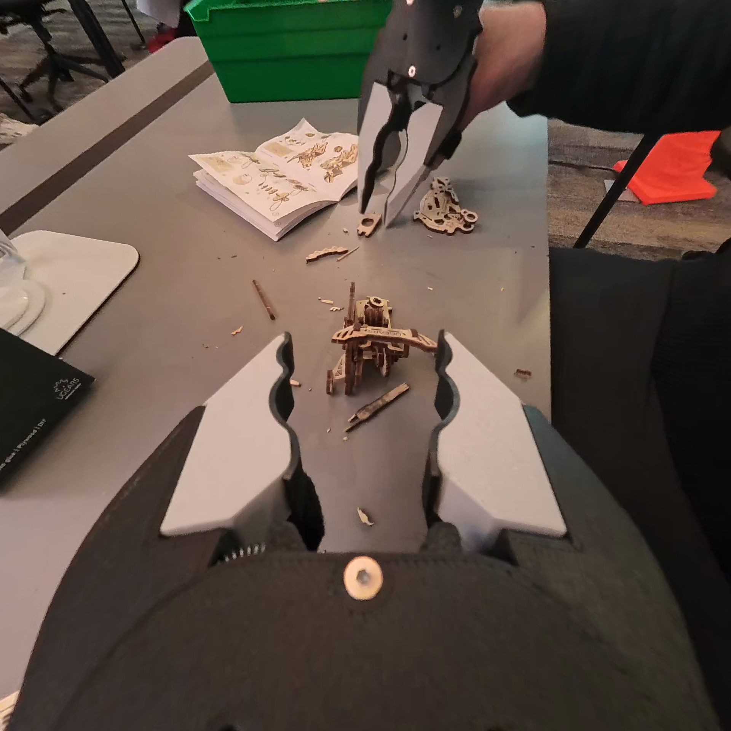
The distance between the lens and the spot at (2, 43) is 3.045 meters.
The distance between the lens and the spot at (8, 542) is 0.189 meters.
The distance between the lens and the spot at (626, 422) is 0.202 meters.
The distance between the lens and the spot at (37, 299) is 0.281 meters.
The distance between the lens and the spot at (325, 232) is 0.316 meters.
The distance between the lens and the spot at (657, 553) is 0.164 meters.
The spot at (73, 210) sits 0.364 meters from the camera.
